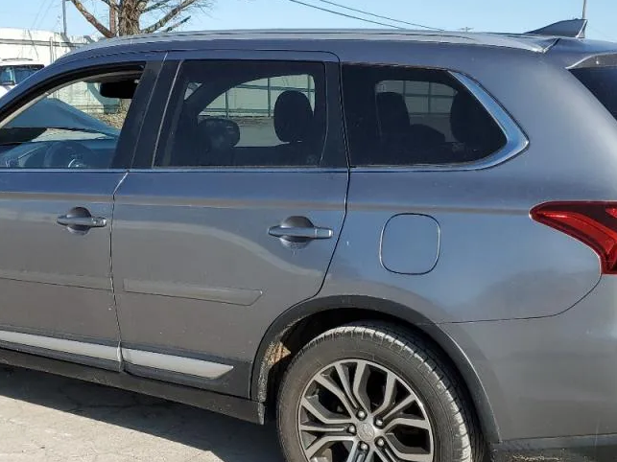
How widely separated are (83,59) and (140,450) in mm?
1760

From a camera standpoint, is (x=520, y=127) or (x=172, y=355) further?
(x=172, y=355)

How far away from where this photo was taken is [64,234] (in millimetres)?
4157

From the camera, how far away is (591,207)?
3.12 metres

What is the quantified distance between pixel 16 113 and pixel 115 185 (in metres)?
0.84

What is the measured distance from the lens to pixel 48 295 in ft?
14.0

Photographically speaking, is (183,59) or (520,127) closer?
(520,127)

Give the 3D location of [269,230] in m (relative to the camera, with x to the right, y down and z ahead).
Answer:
(-0.15, 0.00, 3.63)

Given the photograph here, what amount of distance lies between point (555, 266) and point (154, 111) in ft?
5.91

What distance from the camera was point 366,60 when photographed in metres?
3.65

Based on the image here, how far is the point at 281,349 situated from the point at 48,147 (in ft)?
5.19

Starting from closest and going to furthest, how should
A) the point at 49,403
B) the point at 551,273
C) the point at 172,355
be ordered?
the point at 551,273 < the point at 172,355 < the point at 49,403

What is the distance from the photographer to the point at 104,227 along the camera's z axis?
13.2ft

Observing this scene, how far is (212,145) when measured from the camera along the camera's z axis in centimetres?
395

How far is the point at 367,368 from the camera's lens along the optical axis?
3508 mm

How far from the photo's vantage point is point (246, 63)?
13.0 ft

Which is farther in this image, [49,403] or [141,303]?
[49,403]

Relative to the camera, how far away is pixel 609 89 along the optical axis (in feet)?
11.1

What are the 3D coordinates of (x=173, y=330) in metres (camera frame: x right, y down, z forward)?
(-0.54, 0.40, 3.94)

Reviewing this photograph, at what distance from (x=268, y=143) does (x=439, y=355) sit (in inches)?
41.7

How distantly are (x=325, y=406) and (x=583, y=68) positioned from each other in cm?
151

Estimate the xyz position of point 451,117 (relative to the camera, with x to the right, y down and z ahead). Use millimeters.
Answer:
(494, -394, 3457)

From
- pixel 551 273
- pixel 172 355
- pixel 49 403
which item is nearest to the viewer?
pixel 551 273
